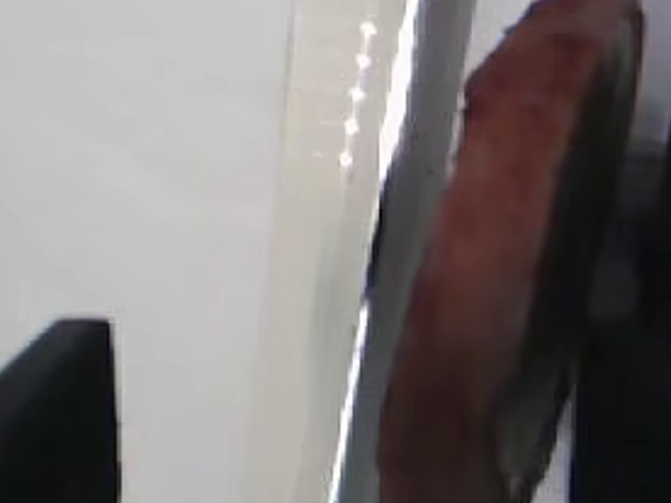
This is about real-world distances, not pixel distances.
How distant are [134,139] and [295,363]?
0.054 m

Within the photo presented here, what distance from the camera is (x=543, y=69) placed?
0.137 meters

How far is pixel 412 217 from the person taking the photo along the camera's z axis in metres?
0.224

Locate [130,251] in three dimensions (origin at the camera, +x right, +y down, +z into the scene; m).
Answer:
(-0.040, 0.000, 0.234)

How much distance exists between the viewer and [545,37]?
14.1 centimetres

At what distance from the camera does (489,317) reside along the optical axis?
13.3cm

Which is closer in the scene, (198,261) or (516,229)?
(516,229)

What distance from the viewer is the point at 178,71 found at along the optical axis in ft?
0.743

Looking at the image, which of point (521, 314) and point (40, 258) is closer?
point (521, 314)

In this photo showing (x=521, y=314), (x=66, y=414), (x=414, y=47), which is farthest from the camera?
(x=414, y=47)

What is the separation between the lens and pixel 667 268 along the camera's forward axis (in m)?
0.178

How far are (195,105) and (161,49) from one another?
1.3cm

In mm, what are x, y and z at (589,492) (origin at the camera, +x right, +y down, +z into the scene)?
(24, 23, 116)

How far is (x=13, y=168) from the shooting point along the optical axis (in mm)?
235

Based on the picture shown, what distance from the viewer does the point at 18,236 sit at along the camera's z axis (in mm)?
237

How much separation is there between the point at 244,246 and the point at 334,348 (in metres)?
0.026

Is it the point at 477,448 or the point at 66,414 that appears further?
the point at 477,448

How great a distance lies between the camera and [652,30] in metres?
0.213

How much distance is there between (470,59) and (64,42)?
79 mm

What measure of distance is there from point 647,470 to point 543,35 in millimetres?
62

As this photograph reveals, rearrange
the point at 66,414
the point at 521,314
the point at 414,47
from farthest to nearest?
1. the point at 414,47
2. the point at 521,314
3. the point at 66,414

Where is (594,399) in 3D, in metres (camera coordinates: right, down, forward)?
(0.024, 0.014, 0.112)
